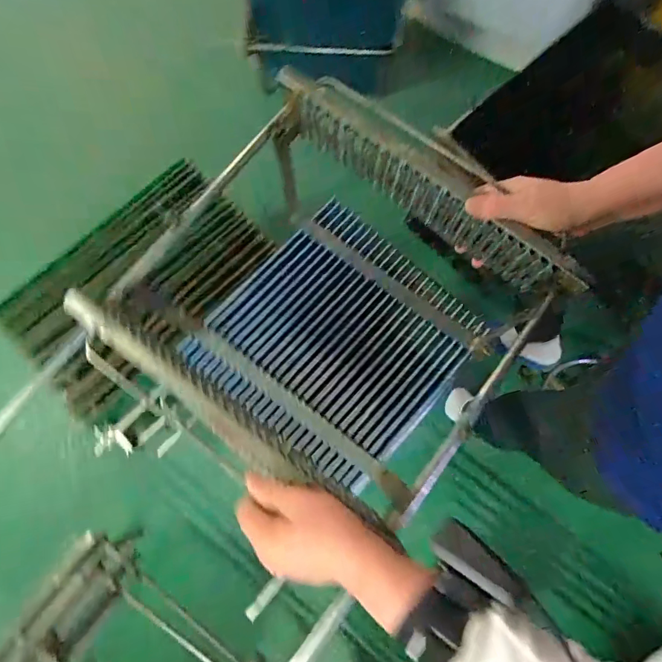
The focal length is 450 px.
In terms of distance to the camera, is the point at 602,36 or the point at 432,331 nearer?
the point at 432,331

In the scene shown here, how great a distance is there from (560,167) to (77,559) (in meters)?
1.720

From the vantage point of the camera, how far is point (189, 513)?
4.545 ft

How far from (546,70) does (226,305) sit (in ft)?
3.722

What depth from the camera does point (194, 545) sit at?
1301 mm

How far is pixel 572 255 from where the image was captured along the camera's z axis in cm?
46.3

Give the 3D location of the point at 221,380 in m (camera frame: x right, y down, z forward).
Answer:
(-0.166, 0.076, 0.692)

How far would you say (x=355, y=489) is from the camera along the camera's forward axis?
0.648m

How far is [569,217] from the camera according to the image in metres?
0.463

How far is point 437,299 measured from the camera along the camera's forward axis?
724mm

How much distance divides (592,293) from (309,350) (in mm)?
402

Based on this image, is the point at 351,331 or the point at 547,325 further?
the point at 351,331

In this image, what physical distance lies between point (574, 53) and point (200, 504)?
66.06 inches

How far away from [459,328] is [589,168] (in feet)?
3.460

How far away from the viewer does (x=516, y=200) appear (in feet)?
1.553

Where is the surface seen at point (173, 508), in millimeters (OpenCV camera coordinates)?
(-485, 547, 1407)

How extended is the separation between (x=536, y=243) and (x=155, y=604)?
3.668 feet

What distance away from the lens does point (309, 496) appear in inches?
15.88

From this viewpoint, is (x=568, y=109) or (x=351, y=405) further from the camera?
(x=568, y=109)

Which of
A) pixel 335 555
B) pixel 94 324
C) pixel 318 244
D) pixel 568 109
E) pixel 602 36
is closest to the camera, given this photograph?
pixel 335 555

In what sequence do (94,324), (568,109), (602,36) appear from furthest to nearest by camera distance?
(568,109), (602,36), (94,324)

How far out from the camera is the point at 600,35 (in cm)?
117.8

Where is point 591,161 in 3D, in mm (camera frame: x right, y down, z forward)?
(816, -530, 1398)
